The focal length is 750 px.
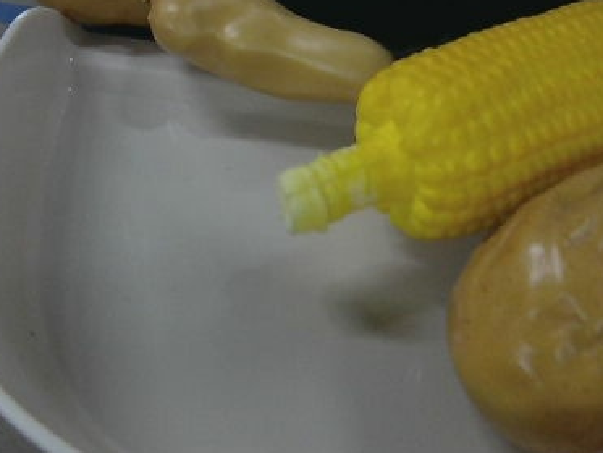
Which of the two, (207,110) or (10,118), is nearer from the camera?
(10,118)

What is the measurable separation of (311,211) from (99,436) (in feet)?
0.27

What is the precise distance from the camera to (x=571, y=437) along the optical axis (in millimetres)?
158

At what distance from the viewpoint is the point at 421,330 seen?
0.711 feet

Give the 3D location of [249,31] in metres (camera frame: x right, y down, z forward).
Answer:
(-0.016, -0.059, 0.225)

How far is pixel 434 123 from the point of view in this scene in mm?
185

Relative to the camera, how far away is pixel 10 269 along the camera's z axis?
0.686ft

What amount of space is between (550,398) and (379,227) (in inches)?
3.44

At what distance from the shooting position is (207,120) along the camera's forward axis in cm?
24.8

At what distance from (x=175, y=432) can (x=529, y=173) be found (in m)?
0.11

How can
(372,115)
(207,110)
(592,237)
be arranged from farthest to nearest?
1. (207,110)
2. (372,115)
3. (592,237)

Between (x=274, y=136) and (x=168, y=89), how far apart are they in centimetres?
4.0

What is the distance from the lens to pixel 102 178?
0.24 m

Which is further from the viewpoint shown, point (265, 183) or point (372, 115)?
point (265, 183)

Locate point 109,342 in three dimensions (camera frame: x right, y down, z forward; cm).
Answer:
(-5.4, 3.2, 21.0)

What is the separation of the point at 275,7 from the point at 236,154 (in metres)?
0.05

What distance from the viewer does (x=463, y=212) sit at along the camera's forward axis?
188 mm

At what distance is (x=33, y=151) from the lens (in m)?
0.23

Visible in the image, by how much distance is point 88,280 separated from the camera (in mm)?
219

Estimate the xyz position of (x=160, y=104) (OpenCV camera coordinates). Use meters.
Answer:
(-0.047, -0.041, 0.250)

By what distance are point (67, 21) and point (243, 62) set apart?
0.07 metres

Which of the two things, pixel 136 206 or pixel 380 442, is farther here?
pixel 136 206

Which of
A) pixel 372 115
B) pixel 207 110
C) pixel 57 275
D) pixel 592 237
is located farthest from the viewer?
pixel 207 110
